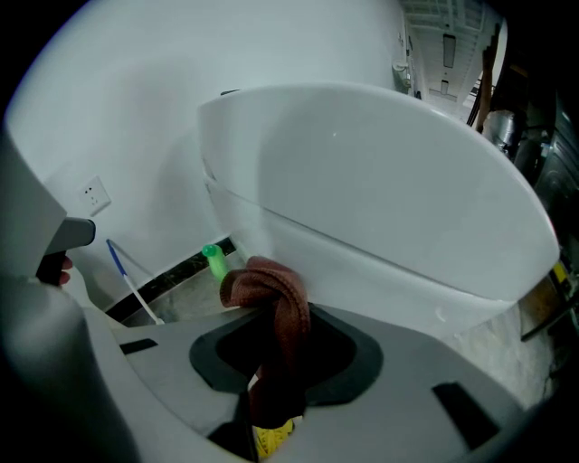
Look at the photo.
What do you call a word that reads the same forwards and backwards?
a palindrome
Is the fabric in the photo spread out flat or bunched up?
The fabric is bunched up.
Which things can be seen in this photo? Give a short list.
toilet, brown cloth, green bottle, blue and white stick, wall socket
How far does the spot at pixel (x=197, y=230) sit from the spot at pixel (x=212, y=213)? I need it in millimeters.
About 79 millimeters
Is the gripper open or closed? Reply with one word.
Closed
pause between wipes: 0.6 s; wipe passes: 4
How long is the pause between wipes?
The pause between wipes is 0.6 s.
